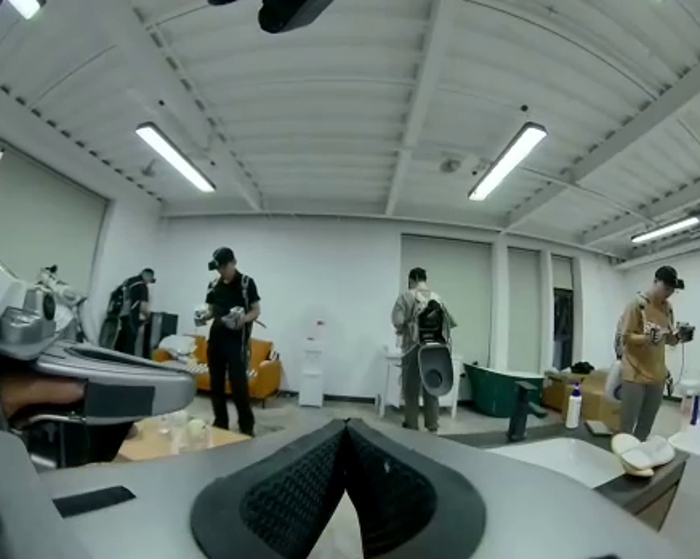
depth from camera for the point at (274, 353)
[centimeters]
311.2 centimeters.
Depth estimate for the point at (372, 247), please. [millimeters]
3431 millimeters.
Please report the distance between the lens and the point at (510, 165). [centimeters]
178.7 centimeters.
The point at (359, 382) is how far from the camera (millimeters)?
3043 millimeters.
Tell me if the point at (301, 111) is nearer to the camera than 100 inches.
Yep.
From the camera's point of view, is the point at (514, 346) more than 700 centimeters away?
Nope.
